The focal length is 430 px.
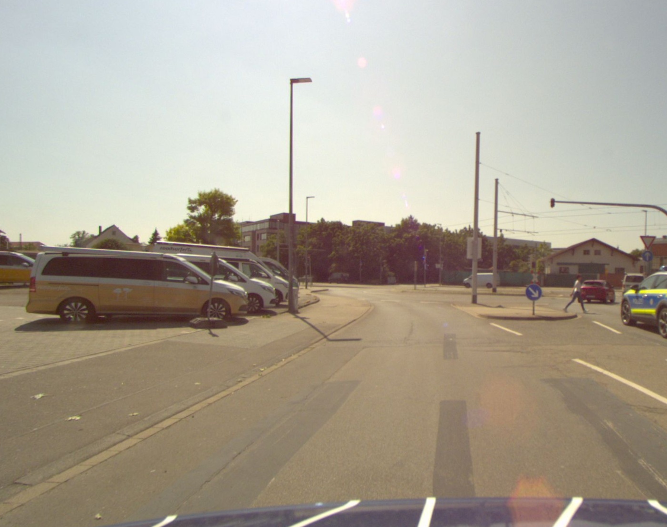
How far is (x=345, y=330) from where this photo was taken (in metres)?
13.9

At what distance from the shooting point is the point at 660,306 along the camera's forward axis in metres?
8.85

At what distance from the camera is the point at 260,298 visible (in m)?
16.3

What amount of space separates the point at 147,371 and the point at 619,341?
9.85 metres

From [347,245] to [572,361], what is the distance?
6882 centimetres

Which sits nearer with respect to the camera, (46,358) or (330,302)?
(46,358)

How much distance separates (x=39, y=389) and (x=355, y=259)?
72279 mm

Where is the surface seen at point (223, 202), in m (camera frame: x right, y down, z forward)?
(-14.40, -8.59, 67.96)

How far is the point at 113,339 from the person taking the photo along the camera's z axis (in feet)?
36.3

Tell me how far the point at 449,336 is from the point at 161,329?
762 cm

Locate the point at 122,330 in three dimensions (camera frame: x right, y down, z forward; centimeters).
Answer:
(-512, 175, 1260)

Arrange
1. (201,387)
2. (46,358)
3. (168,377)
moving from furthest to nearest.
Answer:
1. (46,358)
2. (168,377)
3. (201,387)

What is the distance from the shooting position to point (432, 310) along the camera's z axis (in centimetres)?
2109

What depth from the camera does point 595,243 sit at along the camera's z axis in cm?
5997

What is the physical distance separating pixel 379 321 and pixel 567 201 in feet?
60.5

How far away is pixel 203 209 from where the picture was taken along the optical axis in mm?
69412

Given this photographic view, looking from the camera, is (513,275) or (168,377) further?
(513,275)

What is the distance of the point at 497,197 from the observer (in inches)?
1391

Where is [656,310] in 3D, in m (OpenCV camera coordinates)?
(7.86, 1.13, 8.99)

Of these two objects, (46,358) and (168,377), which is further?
(46,358)

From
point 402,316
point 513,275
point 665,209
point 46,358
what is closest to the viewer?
point 46,358

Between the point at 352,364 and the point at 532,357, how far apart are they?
3.62 meters

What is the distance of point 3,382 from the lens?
733cm
